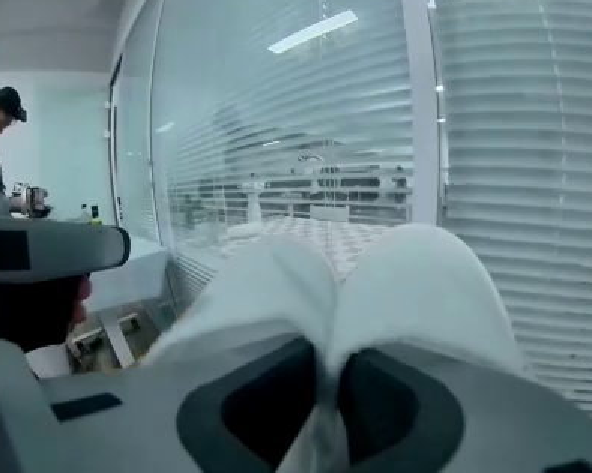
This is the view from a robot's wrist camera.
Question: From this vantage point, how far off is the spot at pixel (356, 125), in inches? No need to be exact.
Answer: 12 in

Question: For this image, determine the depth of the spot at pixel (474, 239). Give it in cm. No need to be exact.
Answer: 23 cm

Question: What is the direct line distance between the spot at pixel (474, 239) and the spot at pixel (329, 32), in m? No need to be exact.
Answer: 0.40 m

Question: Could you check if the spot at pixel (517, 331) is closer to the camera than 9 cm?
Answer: No

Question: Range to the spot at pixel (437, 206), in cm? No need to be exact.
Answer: 25 cm

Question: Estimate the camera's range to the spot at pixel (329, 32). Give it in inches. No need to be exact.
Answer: 12 in

